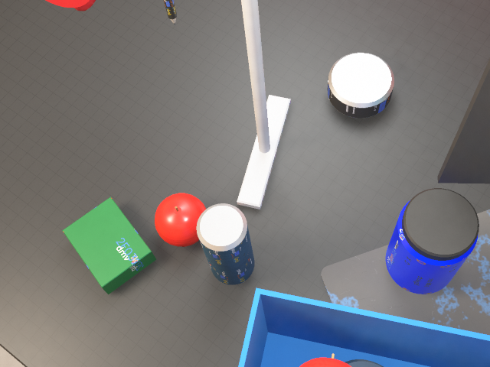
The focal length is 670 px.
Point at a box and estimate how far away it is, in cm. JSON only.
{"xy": [109, 245], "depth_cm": 80.3}
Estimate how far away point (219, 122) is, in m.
0.899
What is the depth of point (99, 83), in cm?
93.9
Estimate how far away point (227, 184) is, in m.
0.860
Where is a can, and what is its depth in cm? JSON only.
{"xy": [227, 243], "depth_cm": 68.5}
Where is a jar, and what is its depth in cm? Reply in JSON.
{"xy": [431, 240], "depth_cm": 66.7}
